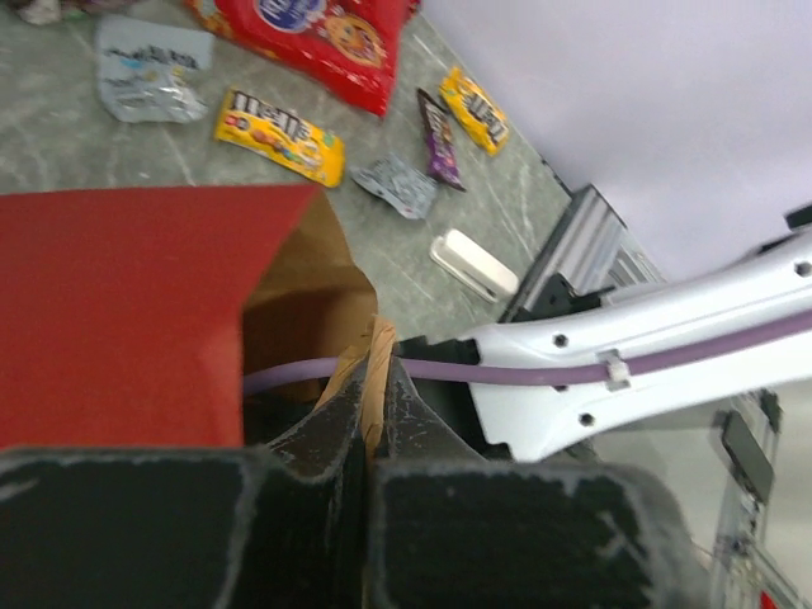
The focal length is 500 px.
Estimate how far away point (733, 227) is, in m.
0.685
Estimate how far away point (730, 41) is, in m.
0.544
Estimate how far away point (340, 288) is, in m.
0.179
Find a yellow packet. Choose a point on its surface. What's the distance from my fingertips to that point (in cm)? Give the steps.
Where the fingertips would meet: at (408, 370), depth ≈ 14.9 cm
Yellow packet: at (255, 126), depth ≈ 44.5 cm
Ahead = object depth − fingertip depth = 44.5 − 14.9 = 29.6 cm
Right of the fingertips ≈ -13.5 cm
Down from the fingertips ≈ -18.2 cm
Total distance = √(ahead² + right² + down²) = √(29.6² + (-13.5)² + (-18.2)²) = 37.3 cm
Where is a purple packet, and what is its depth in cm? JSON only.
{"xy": [444, 170], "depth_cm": 56.3}
